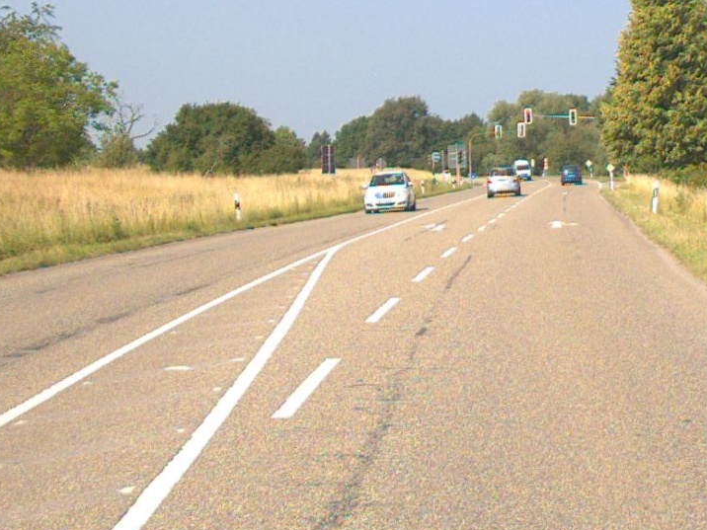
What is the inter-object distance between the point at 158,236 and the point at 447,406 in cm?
2659

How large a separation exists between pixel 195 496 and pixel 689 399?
4.19 m

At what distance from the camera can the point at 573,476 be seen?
8115mm

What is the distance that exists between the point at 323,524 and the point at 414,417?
3015mm

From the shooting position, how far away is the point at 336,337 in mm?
14795

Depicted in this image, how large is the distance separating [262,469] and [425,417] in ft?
6.15

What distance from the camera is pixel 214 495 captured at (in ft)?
25.6

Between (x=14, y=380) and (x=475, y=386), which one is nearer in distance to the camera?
(x=475, y=386)

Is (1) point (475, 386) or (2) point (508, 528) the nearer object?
(2) point (508, 528)

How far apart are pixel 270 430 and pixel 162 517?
7.75 ft

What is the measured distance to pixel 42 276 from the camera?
80.4ft

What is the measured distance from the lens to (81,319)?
55.9 ft

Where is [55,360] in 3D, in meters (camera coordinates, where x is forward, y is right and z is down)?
(13.27, -2.38, 0.73)

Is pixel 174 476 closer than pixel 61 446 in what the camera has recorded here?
Yes

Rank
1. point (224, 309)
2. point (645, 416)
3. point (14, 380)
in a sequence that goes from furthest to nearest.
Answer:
point (224, 309), point (14, 380), point (645, 416)

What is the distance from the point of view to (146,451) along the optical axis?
353 inches

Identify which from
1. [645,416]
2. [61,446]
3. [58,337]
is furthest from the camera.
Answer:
[58,337]

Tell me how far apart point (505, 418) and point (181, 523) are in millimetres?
3127

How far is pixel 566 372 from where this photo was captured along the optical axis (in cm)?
1207

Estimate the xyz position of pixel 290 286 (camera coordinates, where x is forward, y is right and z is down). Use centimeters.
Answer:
(2090, -80, 27)

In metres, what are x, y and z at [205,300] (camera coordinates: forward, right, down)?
(19.13, -1.72, 0.39)

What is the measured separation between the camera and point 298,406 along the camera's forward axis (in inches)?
415

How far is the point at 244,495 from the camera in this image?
775 centimetres
